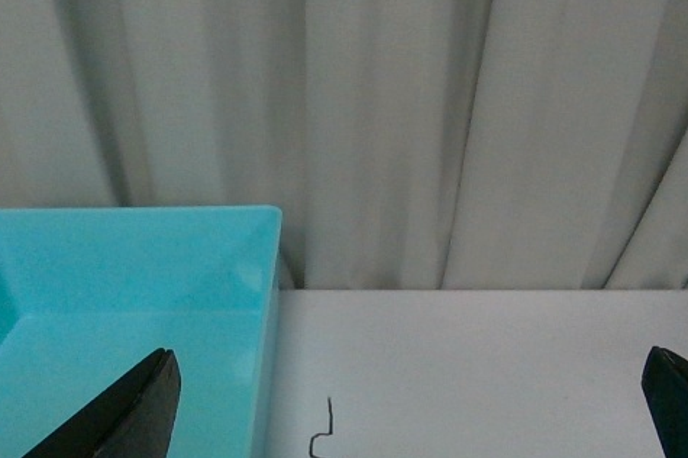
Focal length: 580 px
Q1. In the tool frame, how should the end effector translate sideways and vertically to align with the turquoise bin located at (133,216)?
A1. 17.7 cm to the left and 14.6 cm down

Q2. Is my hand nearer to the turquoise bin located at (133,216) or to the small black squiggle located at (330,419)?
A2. the small black squiggle

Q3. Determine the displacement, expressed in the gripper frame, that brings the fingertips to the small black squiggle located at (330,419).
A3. 2.2 cm to the left, 25.1 cm down and 21.1 cm forward

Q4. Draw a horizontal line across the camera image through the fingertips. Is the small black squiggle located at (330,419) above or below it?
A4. below

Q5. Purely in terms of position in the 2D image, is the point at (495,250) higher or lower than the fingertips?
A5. higher

